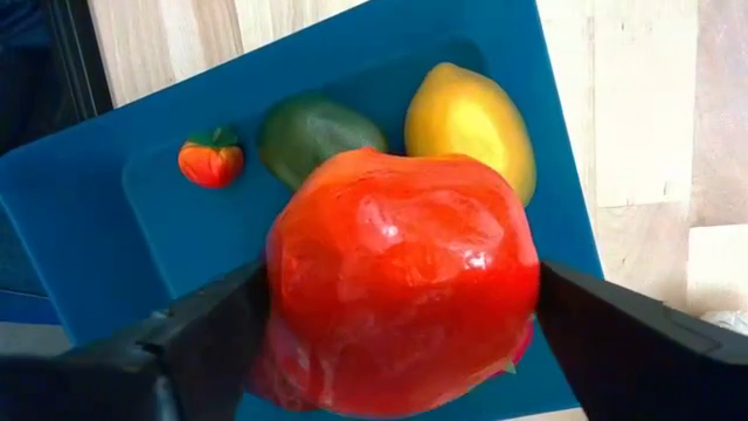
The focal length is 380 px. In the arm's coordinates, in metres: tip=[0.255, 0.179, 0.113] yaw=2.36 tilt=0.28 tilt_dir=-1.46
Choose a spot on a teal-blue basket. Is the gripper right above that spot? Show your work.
Teal-blue basket: at (70, 186)
Where the gripper would land: (410, 275)
Error right in the image: about -0.197 m
Error up in the image: about 0.012 m
Image right, in the arm's axes = (cos(yaw), sin(yaw)) = (cos(2.36), sin(2.36)) = (-0.710, 0.704)
Image up, in the arm's axes = (-sin(yaw), cos(yaw)) = (-0.704, -0.710)
Move = error right * image right + error up * image up = -0.197 * (-0.710, 0.704) + 0.012 * (-0.704, -0.710) = (0.131, -0.147) m
Target = tip + move = (0.255, 0.179) + (0.131, -0.147) = (0.386, 0.032) m
Distance to move = sqrt(0.131^2 + (-0.147)^2) = 0.197 m
Lined up (within 0.02 m)? 0.197 >= 0.02, so no
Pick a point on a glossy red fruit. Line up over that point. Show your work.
Glossy red fruit: at (402, 281)
Where the gripper would land: (410, 275)
Error right in the image: about 0.001 m
Error up in the image: about 0.008 m
Image right, in the arm's axes = (cos(yaw), sin(yaw)) = (cos(2.36), sin(2.36)) = (-0.710, 0.704)
Image up, in the arm's axes = (-sin(yaw), cos(yaw)) = (-0.704, -0.710)
Move = error right * image right + error up * image up = 0.001 * (-0.710, 0.704) + 0.008 * (-0.704, -0.710) = (-0.006, -0.005) m
Target = tip + move = (0.255, 0.179) + (-0.006, -0.005) = (0.249, 0.174) m
Distance to move = sqrt((-0.006)^2 + (-0.005)^2) = 0.008 m
Lined up to begin with (within 0.02 m)? 0.008 < 0.02, so yes
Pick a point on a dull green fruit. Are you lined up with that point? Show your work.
Dull green fruit: at (312, 133)
Where the gripper would land: (410, 275)
Error right in the image: about -0.054 m
Error up in the image: about 0.041 m
Image right, in the arm's axes = (cos(yaw), sin(yaw)) = (cos(2.36), sin(2.36)) = (-0.710, 0.704)
Image up, in the arm's axes = (-sin(yaw), cos(yaw)) = (-0.704, -0.710)
Move = error right * image right + error up * image up = -0.054 * (-0.710, 0.704) + 0.041 * (-0.704, -0.710) = (0.009, -0.067) m
Target = tip + move = (0.255, 0.179) + (0.009, -0.067) = (0.264, 0.112) m
Distance to move = sqrt(0.009^2 + (-0.067)^2) = 0.068 m
Lined up (within 0.02 m)? 0.068 >= 0.02, so no
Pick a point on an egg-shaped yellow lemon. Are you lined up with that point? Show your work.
Egg-shaped yellow lemon: at (470, 123)
Where the gripper would land: (410, 275)
Error right in the image: about 0.016 m
Error up in the image: about 0.045 m
Image right, in the arm's axes = (cos(yaw), sin(yaw)) = (cos(2.36), sin(2.36)) = (-0.710, 0.704)
Image up, in the arm's axes = (-sin(yaw), cos(yaw)) = (-0.704, -0.710)
Move = error right * image right + error up * image up = 0.016 * (-0.710, 0.704) + 0.045 * (-0.704, -0.710) = (-0.043, -0.021) m
Target = tip + move = (0.255, 0.179) + (-0.043, -0.021) = (0.212, 0.158) m
Distance to move = sqrt((-0.043)^2 + (-0.021)^2) = 0.048 m
Lined up (within 0.02 m)? 0.048 >= 0.02, so no
